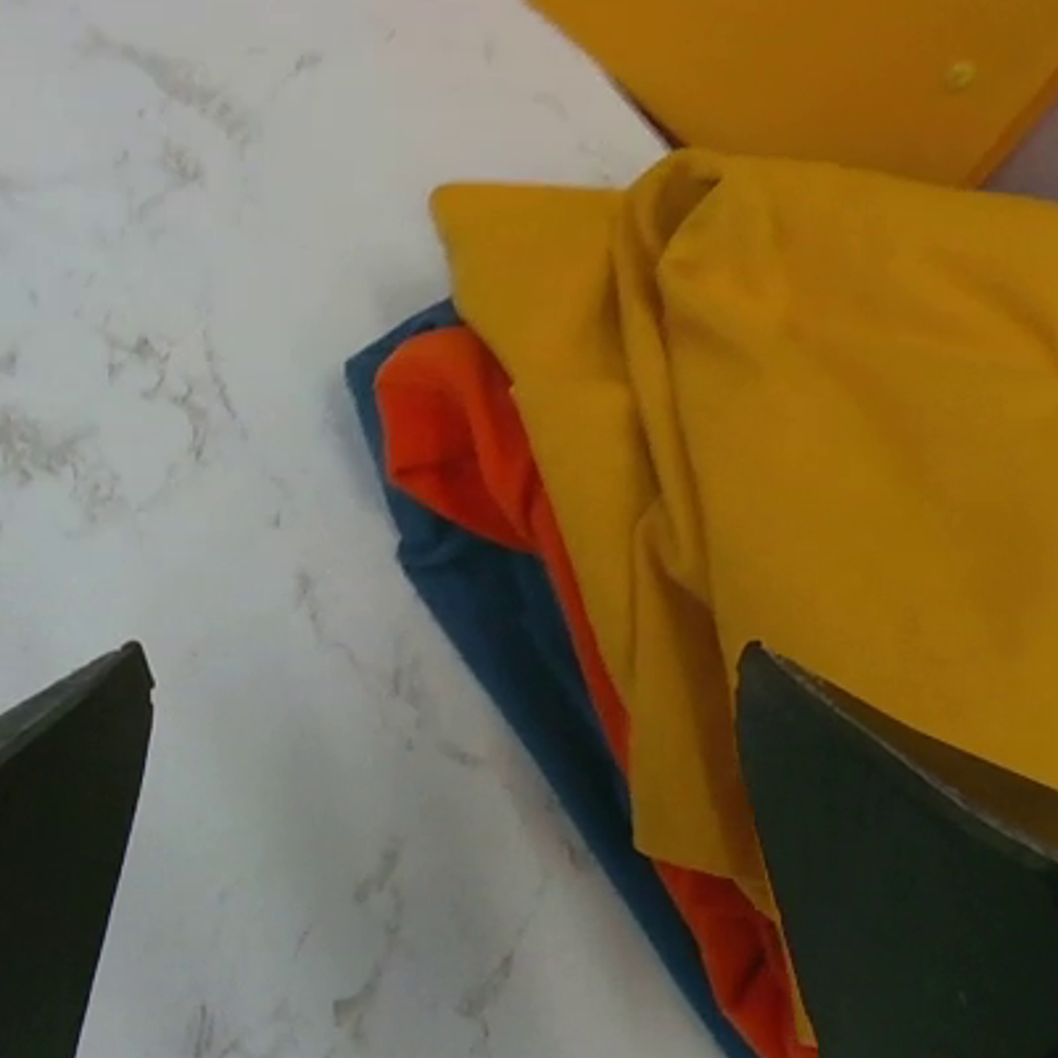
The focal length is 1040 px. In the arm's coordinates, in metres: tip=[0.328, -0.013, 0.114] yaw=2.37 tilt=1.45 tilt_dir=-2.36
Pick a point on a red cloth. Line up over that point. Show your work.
Red cloth: at (455, 439)
Going straight down, the gripper lands at: (371, 866)
Offset right in the picture ~ 0.013 m
Offset up in the picture ~ 0.094 m
Picture right, in the arm's axes = (cos(yaw), sin(yaw)) = (cos(2.37), sin(2.37)) = (-0.717, 0.697)
Picture up, in the arm's axes = (-sin(yaw), cos(yaw)) = (-0.697, -0.717)
Move = offset right * picture right + offset up * picture up = 0.013 * (-0.717, 0.697) + 0.094 * (-0.697, -0.717) = (-0.075, -0.058) m
New position = tip + move = (0.328, -0.013) + (-0.075, -0.058) = (0.253, -0.071) m
Length of the move = sqrt((-0.075)**2 + (-0.058)**2) = 0.095 m
Already lined up (within 0.02 m)? 0.095 >= 0.02, so no
